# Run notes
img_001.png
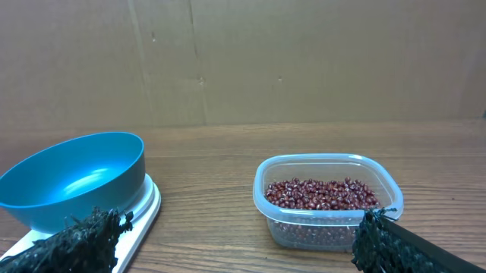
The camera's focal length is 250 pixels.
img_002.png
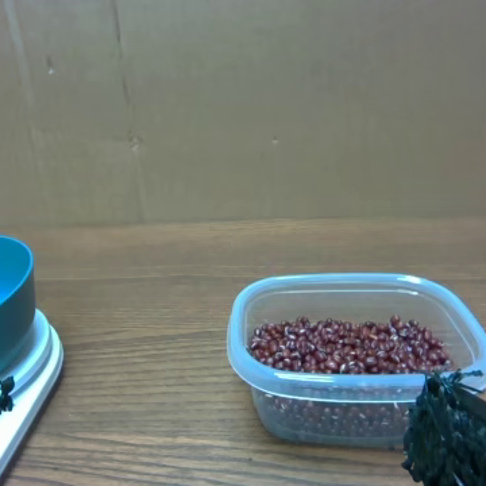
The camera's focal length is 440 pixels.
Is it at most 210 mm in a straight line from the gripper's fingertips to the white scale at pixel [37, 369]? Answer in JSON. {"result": false}
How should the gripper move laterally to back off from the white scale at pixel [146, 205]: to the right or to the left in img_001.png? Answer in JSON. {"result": "right"}
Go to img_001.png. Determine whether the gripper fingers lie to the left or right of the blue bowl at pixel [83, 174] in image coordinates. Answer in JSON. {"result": "right"}
